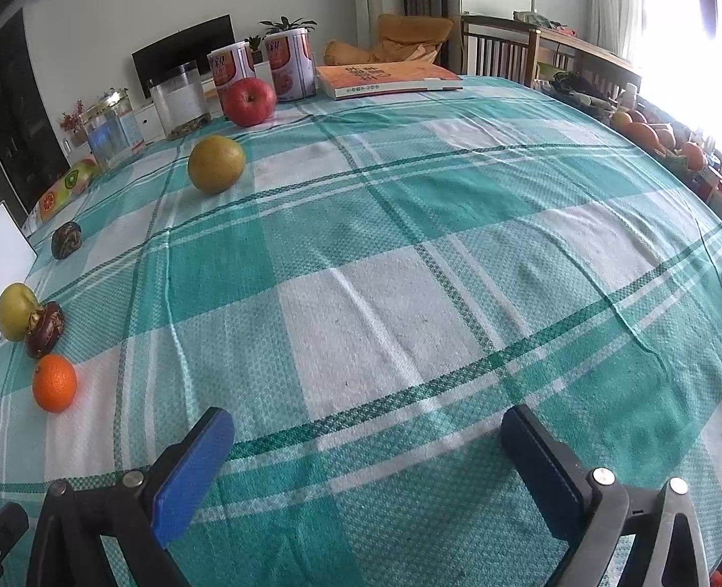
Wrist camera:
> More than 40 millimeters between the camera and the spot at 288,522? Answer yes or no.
yes
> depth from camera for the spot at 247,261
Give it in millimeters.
Roughly 179 millimeters.
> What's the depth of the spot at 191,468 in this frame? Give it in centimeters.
7.3 centimeters, roughly.
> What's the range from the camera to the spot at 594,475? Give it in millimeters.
Estimated at 56 millimeters.
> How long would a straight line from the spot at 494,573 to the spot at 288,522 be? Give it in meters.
About 0.075 meters, straight-line.
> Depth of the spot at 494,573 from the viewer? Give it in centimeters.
I'd say 6.8 centimeters.
